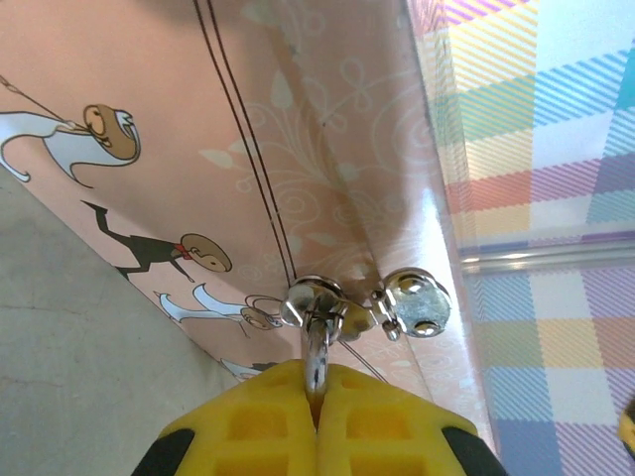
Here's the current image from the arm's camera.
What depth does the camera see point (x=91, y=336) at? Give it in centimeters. 9.5
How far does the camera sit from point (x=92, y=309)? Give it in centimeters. 9.6
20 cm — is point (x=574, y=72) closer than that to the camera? no
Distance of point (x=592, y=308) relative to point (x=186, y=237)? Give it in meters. 0.822
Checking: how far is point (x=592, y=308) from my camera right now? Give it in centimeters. 69.3
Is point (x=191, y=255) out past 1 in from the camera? yes
